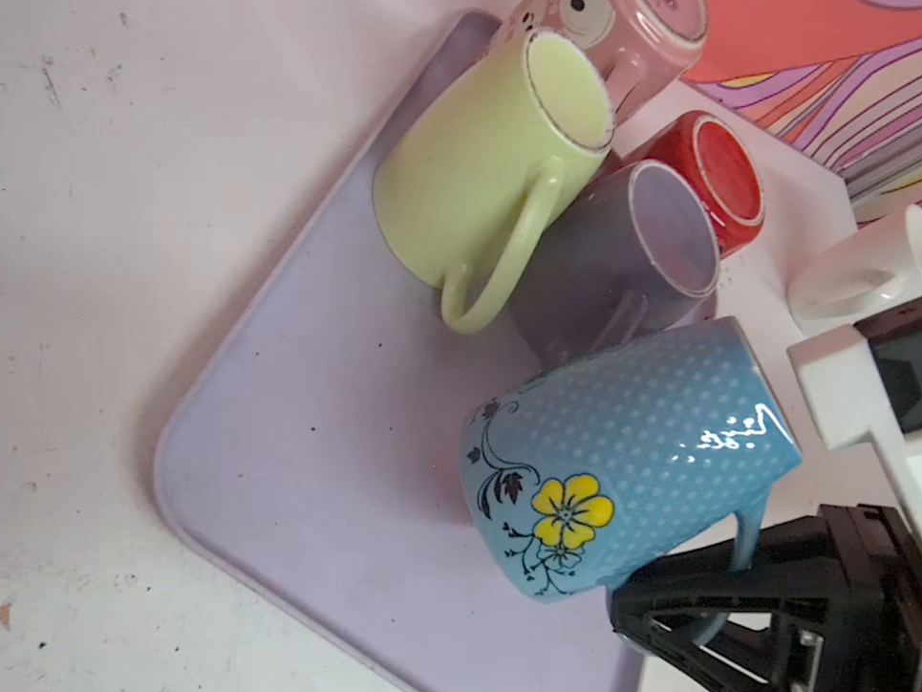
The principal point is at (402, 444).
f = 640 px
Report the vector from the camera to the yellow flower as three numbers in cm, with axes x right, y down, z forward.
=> (5.3, 2.0, 21.0)
